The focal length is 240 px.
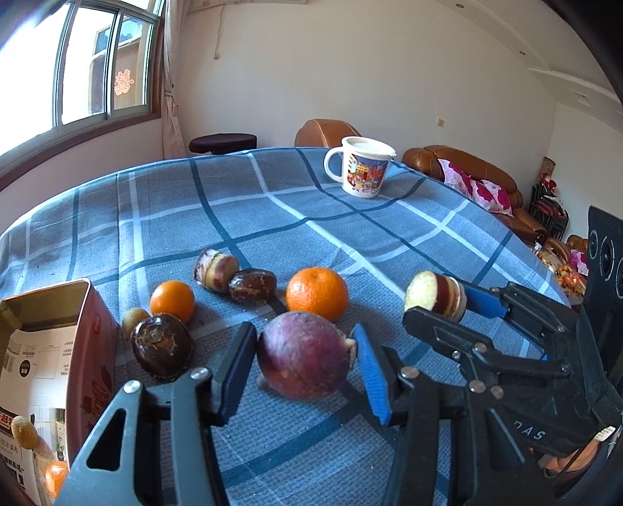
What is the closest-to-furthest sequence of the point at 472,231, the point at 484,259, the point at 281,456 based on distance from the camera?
1. the point at 281,456
2. the point at 484,259
3. the point at 472,231

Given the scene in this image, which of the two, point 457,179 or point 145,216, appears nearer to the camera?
point 145,216

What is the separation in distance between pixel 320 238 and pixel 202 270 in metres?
0.145

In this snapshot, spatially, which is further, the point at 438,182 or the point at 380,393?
the point at 438,182

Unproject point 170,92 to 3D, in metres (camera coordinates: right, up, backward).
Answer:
(-1.256, 1.637, -1.516)

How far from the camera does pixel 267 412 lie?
125mm

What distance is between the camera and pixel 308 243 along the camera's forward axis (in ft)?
0.905

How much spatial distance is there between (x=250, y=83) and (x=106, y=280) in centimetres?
242.8

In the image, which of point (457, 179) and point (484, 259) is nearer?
point (484, 259)

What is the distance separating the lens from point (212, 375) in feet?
0.247

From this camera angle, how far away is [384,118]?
6.856ft

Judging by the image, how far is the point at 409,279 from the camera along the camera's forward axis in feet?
0.797

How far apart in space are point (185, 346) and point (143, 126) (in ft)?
7.051

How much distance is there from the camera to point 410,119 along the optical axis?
2.087 m

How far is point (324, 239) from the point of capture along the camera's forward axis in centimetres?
27.7

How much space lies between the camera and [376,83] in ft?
6.008

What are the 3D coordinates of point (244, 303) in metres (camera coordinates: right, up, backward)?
(-0.051, -0.031, -0.194)

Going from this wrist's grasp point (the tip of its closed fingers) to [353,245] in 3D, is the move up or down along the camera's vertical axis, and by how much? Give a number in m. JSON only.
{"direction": "up", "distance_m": 0.060}

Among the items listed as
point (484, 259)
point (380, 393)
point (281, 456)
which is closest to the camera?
point (380, 393)

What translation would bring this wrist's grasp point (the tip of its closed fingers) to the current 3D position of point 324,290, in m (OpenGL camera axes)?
(0.015, 0.017, -0.041)

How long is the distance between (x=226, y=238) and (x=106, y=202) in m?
0.212

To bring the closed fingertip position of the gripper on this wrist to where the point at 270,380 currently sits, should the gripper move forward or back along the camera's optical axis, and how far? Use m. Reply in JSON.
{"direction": "back", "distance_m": 0.024}

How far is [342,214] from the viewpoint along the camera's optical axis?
13.83 inches

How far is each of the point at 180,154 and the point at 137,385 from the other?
96.30 inches

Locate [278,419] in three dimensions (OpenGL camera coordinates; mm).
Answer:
(-15, -92, -122)

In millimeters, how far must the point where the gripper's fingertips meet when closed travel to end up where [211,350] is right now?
74

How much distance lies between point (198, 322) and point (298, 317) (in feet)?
0.324
